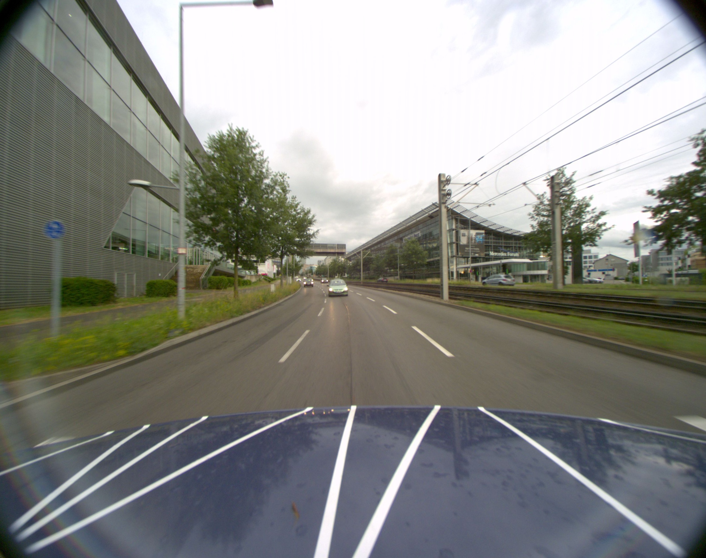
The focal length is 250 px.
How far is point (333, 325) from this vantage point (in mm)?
9082

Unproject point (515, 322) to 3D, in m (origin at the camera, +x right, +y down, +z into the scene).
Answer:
(4.96, 1.26, 7.61)

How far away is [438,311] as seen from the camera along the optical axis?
11495 mm

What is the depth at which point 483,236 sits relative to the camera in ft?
227

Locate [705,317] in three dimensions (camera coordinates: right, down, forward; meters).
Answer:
(10.74, 1.10, 7.59)

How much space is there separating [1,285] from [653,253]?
41885mm

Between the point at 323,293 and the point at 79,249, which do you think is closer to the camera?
the point at 79,249

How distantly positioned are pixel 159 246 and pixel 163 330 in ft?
79.2

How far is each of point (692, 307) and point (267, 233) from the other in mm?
18394

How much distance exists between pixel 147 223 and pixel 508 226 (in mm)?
76029

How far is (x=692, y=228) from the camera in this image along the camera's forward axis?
17.7 m

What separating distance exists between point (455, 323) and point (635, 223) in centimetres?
3953

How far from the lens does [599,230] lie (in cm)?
2479

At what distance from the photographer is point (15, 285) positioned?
11.8 m

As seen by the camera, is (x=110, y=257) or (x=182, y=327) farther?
(x=110, y=257)

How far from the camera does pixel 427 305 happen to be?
13.5 m

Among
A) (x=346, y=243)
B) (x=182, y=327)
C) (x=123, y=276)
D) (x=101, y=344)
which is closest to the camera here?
(x=101, y=344)

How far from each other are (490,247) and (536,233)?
47239mm

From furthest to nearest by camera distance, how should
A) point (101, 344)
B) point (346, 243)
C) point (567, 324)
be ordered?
point (346, 243), point (567, 324), point (101, 344)

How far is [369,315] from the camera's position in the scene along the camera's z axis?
35.8 feet

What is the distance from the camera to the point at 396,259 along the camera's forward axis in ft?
253

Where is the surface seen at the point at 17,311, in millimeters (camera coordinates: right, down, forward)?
(-15805, 1408, 11611)

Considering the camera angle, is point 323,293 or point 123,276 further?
point 323,293
